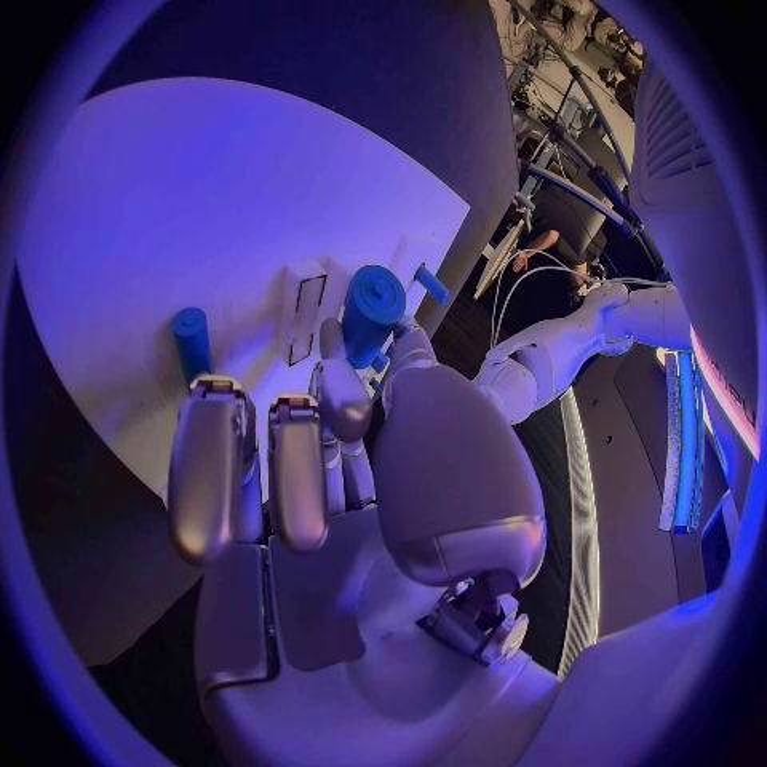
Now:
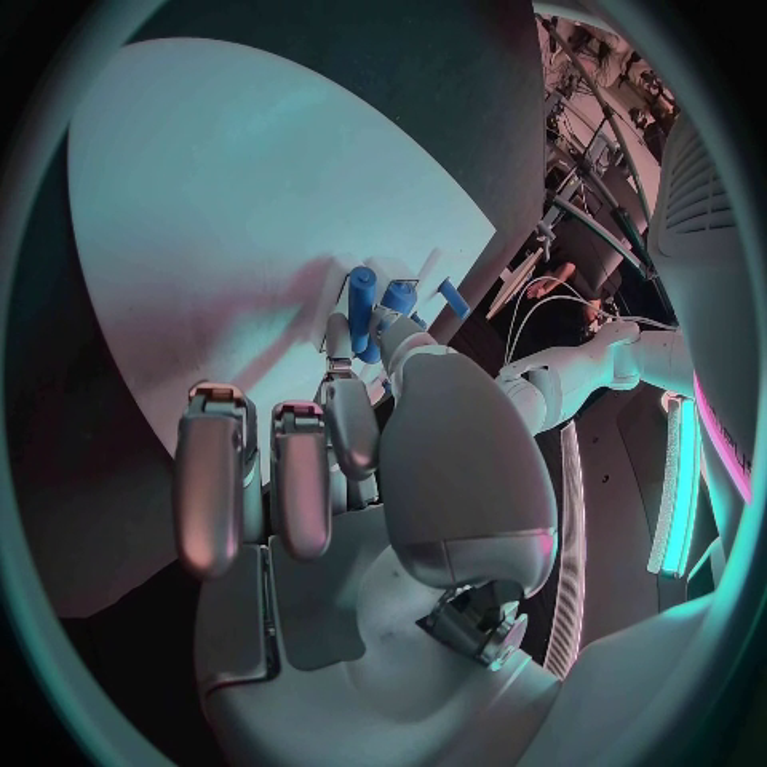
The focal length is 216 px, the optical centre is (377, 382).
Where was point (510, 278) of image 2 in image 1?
[494, 254]
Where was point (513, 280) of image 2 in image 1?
[498, 255]
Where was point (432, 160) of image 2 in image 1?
[384, 143]
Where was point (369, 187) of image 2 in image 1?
[314, 185]
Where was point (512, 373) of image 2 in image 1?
[499, 355]
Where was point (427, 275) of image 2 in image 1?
[399, 264]
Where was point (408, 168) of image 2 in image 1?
[356, 156]
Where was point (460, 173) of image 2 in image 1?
[420, 152]
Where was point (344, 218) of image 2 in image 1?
[291, 224]
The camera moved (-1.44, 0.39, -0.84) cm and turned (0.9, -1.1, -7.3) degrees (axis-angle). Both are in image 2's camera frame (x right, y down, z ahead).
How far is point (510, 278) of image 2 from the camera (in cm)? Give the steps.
Match in image 1: (494, 254)
Lens distortion: too large to triangulate
Depth ≈ 141.9 cm
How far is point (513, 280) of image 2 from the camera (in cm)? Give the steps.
Match in image 1: (498, 255)
Lens distortion: too large to triangulate
Depth ≈ 139.4 cm
